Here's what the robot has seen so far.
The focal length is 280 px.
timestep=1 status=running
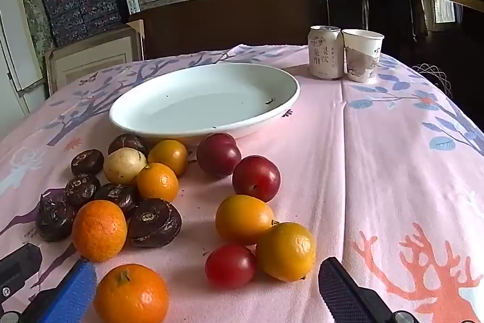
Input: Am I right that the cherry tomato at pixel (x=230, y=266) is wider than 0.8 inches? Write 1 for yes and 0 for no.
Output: 1
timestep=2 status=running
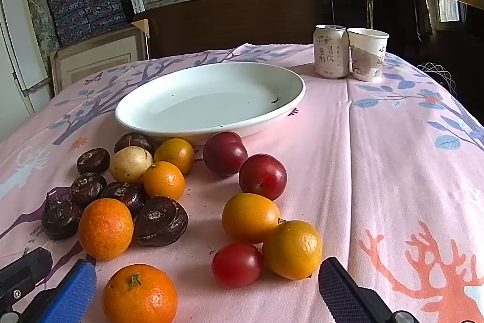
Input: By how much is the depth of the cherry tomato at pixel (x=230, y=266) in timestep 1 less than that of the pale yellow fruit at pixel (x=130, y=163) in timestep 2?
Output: 3.6 inches
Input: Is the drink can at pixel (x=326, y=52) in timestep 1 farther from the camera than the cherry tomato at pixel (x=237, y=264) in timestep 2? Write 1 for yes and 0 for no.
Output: 1
